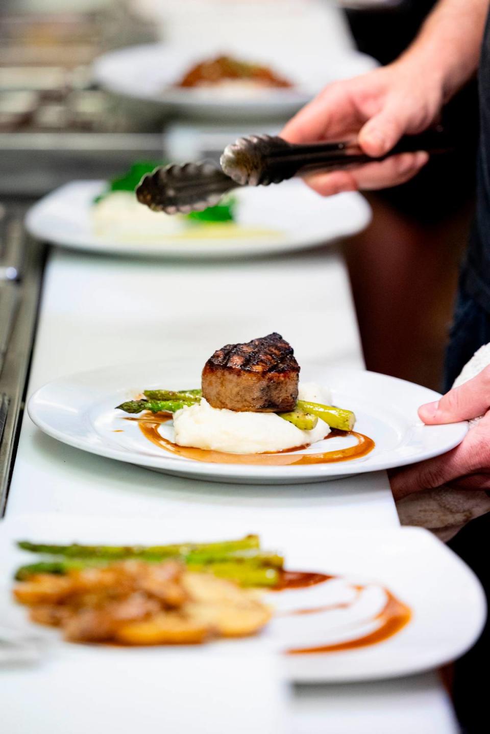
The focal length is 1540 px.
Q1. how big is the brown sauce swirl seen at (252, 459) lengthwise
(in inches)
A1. 6.1 in.

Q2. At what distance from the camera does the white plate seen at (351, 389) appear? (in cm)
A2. 106.0 cm.

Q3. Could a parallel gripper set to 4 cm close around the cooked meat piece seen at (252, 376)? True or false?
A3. False.

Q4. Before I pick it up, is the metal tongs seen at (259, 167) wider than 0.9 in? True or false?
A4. True.

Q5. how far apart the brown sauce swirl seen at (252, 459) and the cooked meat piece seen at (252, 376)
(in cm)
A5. 5.3 cm.

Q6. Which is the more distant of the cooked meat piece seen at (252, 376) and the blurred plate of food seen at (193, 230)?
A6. The blurred plate of food.

